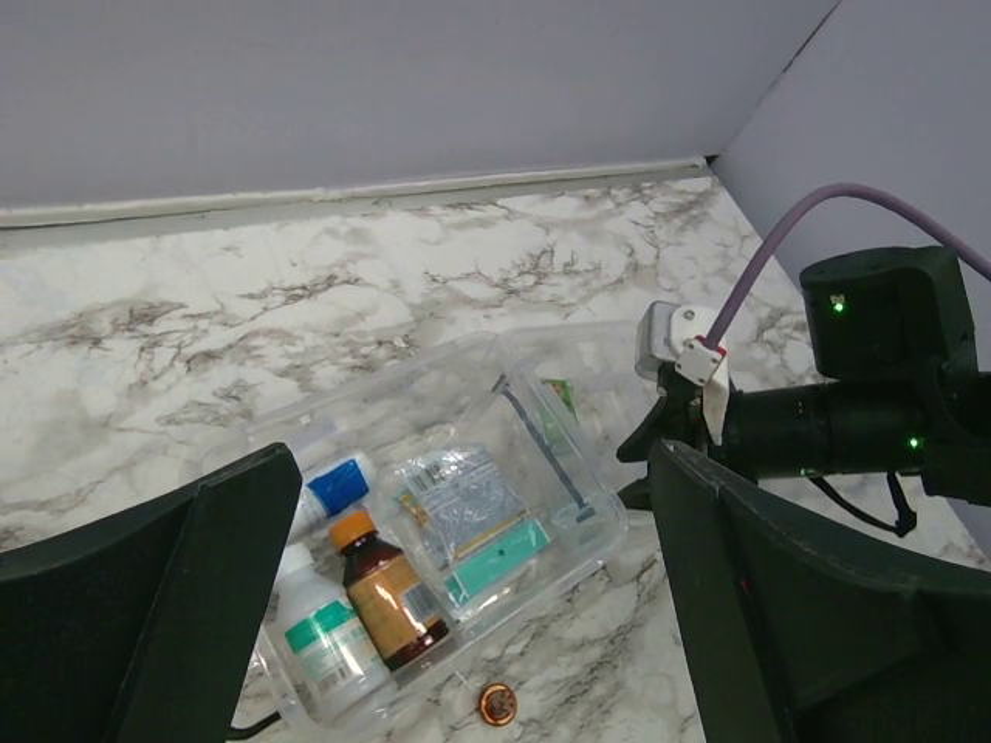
Query: Guess how far the brown bottle at (397,610) is from the lens. A rough figure will do.
Result: Approximately 37 cm.
Query: what is distance between the brown bottle at (397,610) and the white bottle at (342,666)
A rough figure will do.
Result: Approximately 4 cm.
Query: check: width of the brown bottle at (397,610) < 2 cm? (yes/no)
Result: No.
Query: For this image, determine the depth of the white bottle at (342,666). A rough figure will do.
Result: Approximately 35 cm.
Query: longest dimension the brown bottle at (397,610)
A rough figure will do.
Result: Approximately 10 cm.
